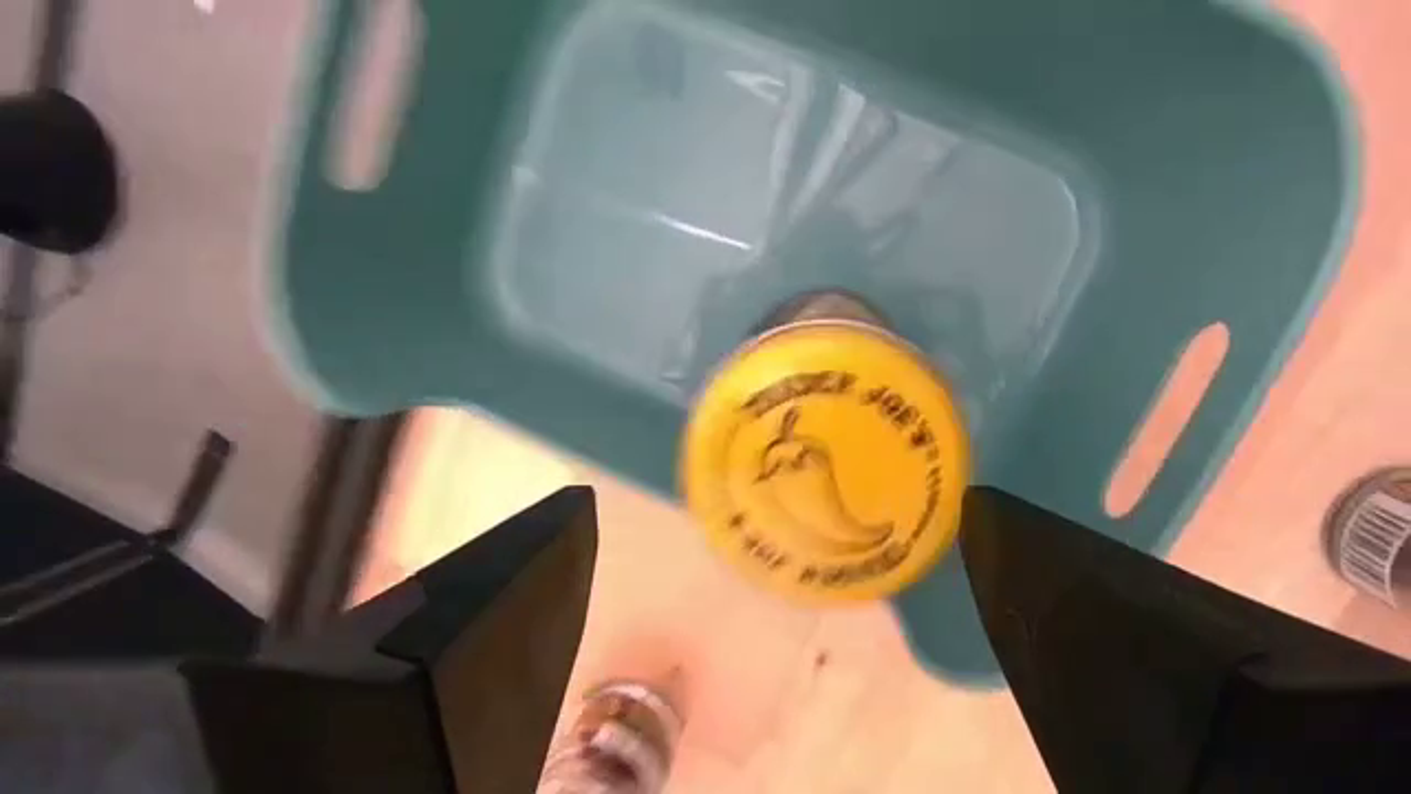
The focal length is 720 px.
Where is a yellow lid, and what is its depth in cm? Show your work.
Position in the image: (825, 448)
Endpoints: (682, 462), (968, 462)
Apparent size = 968 − 682 = 286 px
Physical size ≈ 4.7 cm
Distance = focal length × physical size ÷ apparent size = 720 × 4.7 ÷ 286 = 11.8 cm
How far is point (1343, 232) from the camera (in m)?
0.129
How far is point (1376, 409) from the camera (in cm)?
20.2
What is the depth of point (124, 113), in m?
0.245
